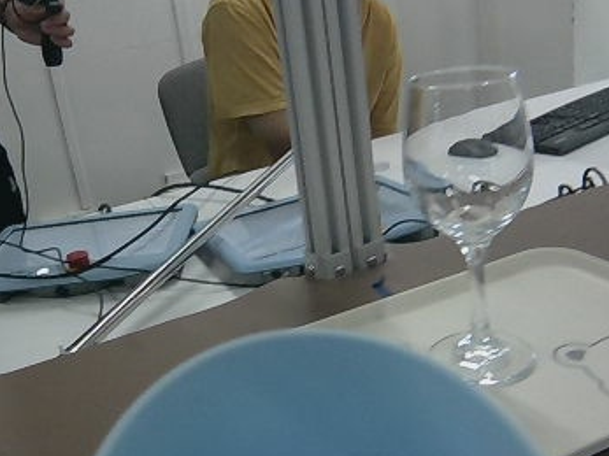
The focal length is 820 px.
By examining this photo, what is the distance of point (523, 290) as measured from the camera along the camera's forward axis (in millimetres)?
645

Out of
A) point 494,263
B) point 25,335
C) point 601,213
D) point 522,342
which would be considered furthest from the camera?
point 25,335

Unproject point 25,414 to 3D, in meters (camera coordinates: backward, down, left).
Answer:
(-0.551, 0.129, 0.193)

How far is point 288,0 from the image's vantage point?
0.625m

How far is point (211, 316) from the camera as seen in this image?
0.662m

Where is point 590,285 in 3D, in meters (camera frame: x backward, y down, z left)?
(-0.642, 0.044, -0.219)

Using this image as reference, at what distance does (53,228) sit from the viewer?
1.158 m

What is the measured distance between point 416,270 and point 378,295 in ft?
0.175

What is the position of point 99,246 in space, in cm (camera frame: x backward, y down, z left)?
(-106.3, 2.4, 27.1)

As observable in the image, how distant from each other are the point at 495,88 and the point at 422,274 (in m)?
0.250

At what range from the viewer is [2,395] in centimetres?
58.0

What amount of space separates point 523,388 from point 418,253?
23.1 centimetres

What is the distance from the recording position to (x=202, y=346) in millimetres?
616

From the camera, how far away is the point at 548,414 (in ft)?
1.603

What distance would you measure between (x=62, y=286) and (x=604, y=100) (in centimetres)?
103.1

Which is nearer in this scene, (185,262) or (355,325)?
(355,325)

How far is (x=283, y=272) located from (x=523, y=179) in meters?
0.490

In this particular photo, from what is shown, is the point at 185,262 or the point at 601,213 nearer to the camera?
the point at 601,213

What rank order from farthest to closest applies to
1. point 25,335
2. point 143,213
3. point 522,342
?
point 143,213 > point 25,335 > point 522,342

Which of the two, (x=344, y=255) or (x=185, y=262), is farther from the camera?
(x=185, y=262)

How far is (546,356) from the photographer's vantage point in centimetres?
55.1

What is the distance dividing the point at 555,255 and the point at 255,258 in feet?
1.294

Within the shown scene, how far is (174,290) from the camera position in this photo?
0.957 metres
